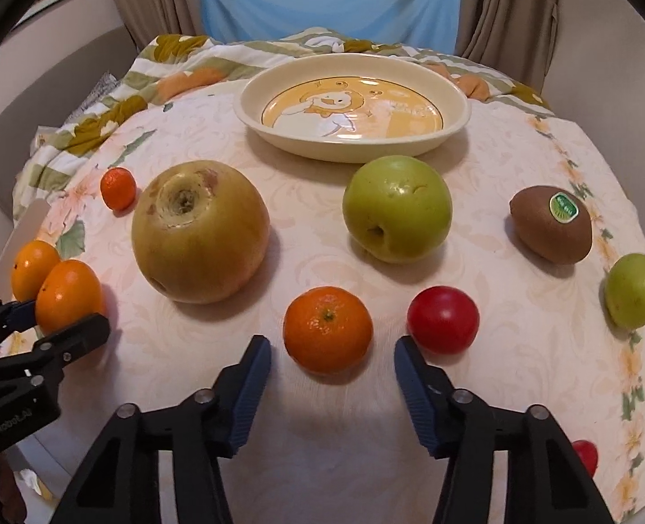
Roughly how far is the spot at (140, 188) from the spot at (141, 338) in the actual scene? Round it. 14 cm
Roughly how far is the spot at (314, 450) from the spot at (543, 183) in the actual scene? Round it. 26 cm
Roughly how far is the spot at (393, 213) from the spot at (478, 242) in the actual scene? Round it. 8 cm
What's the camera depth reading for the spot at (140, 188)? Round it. 20 cm
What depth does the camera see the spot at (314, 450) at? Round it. 10 cm
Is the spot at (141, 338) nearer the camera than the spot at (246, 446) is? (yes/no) no
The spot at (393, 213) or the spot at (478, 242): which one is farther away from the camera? the spot at (478, 242)
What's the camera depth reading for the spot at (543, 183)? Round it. 18 cm
